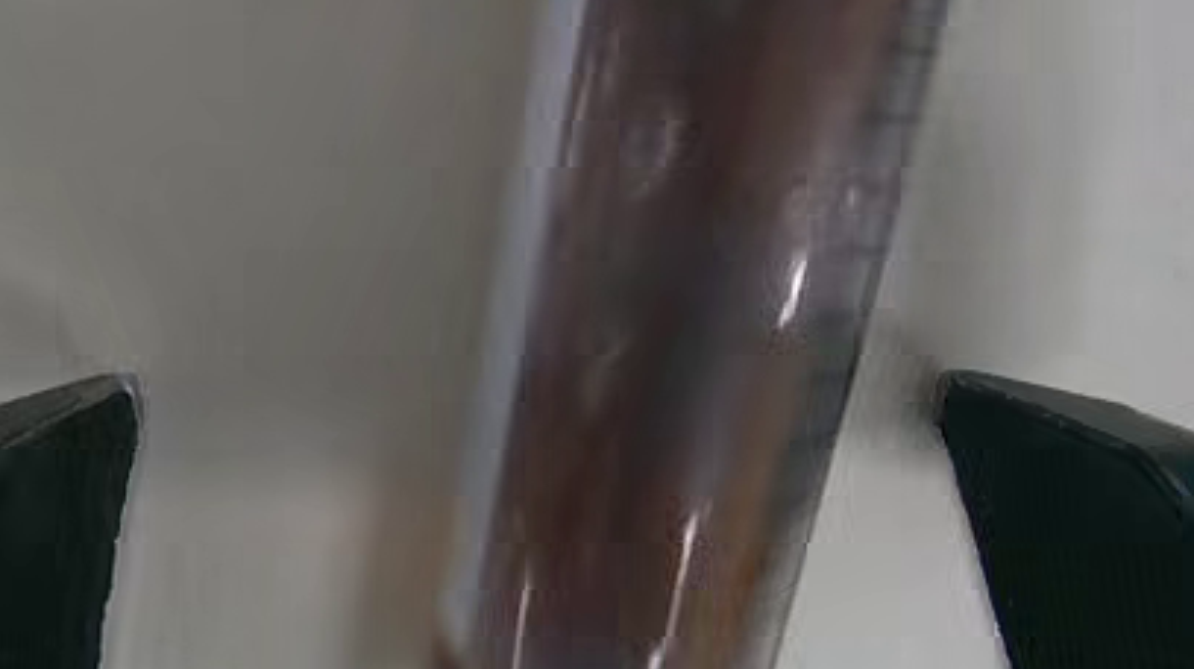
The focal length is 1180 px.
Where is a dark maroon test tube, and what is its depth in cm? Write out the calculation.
Position in the image: (726, 280)
Edges: (504, 236), (879, 290)
Size in pixels = sqrt((879 - 504)**2 + (290 - 236)**2) = 379 px
True size ~ 2.8 cm
Depth = focal length * true size / size in pixels = 1180 * 2.8 / 379 = 8.7 cm
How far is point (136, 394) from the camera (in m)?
0.11
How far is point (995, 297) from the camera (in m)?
0.11
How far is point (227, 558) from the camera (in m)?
0.12
